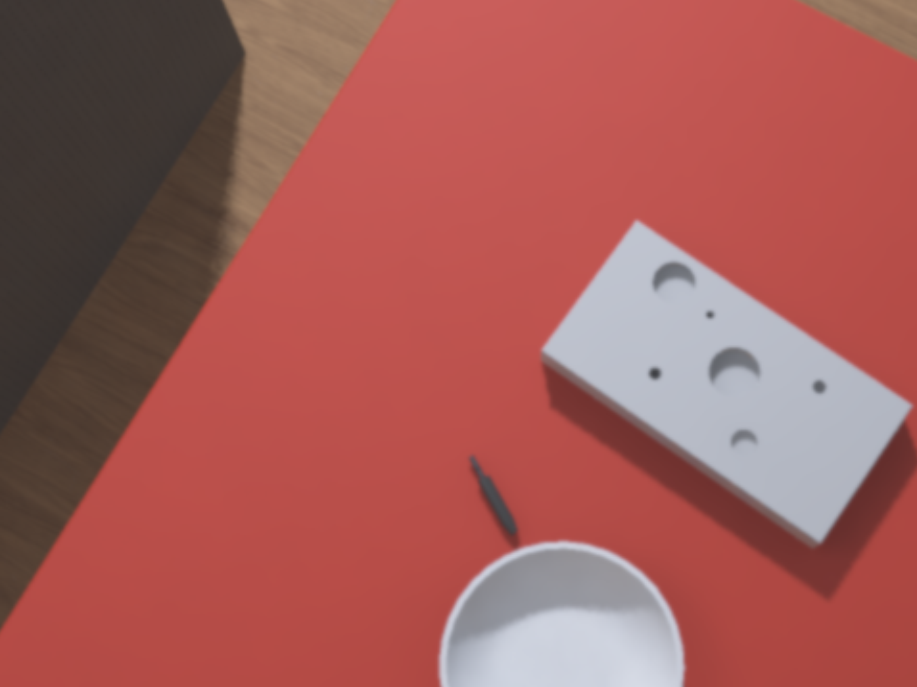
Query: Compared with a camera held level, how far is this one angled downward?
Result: approximately 76 degrees
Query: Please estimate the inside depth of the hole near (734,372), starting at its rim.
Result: approximately 0.3 inches
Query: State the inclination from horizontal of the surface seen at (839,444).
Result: approximately 0 degrees
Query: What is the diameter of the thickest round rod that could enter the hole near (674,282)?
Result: approximately 0.9 inches
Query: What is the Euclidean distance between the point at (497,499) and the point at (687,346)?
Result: approximately 5.1 inches
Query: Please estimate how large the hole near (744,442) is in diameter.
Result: approximately 0.6 inches
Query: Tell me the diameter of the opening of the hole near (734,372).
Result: approximately 1.1 inches
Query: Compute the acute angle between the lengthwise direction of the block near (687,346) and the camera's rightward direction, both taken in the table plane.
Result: approximately 36 degrees
